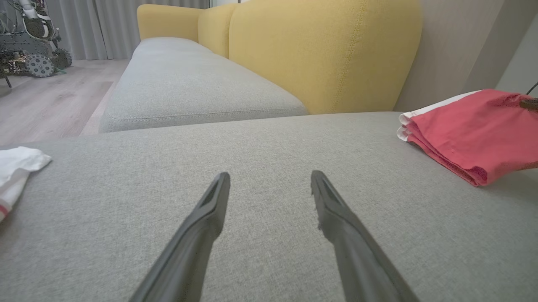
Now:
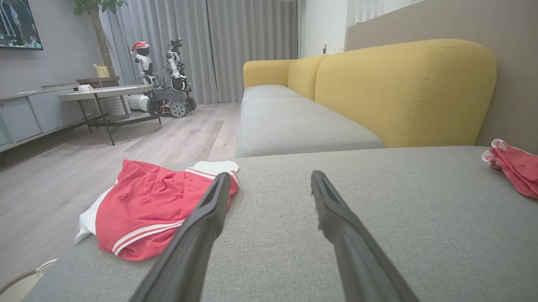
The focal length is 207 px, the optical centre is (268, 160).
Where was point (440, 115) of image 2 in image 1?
[368, 75]
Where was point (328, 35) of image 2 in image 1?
out of view
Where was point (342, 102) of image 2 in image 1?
[259, 60]
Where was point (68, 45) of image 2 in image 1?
out of view
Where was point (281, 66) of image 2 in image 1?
[188, 15]
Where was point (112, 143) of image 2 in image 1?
out of view
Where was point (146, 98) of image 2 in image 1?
out of view
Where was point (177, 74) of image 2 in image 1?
[32, 13]
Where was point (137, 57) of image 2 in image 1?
out of view
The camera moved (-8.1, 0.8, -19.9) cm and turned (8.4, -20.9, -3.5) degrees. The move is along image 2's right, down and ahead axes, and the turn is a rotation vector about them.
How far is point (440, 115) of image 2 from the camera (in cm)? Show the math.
Match in image 1: (368, 75)
Lens distortion: too large to triangulate
Estimated depth ≈ 67.2 cm
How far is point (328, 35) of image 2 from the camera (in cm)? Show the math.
Match in image 1: out of view, so can't triangulate
Estimated depth ≈ 211.0 cm
